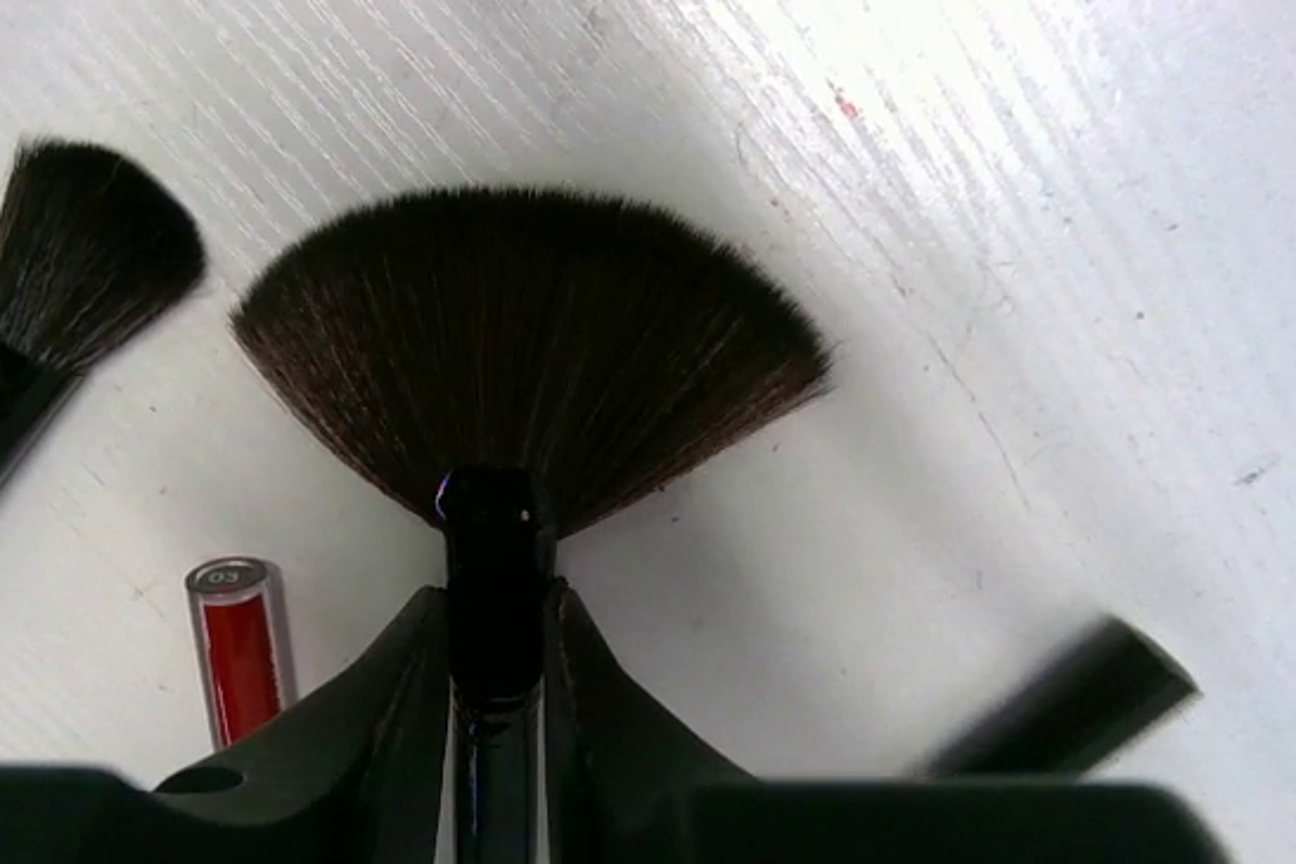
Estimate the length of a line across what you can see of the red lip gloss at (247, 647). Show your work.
True size ≈ 1.3 cm
Edges: (200, 656), (282, 642)
Size in pixels = √((282 − 200)² + (656 − 642)²) = 83 px
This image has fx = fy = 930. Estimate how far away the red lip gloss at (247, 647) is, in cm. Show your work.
Distance from the camera = focal length × true size ÷ size in pixels = 930 × 1.3 ÷ 83 = 14.6 cm
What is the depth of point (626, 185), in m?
0.12
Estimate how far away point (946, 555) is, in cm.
13.8
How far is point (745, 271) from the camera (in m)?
0.12
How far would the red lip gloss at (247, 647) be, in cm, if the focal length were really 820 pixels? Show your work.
Distance from the camera = focal length × true size ÷ size in pixels = 820 × 1.3 ÷ 83 = 12.8 cm
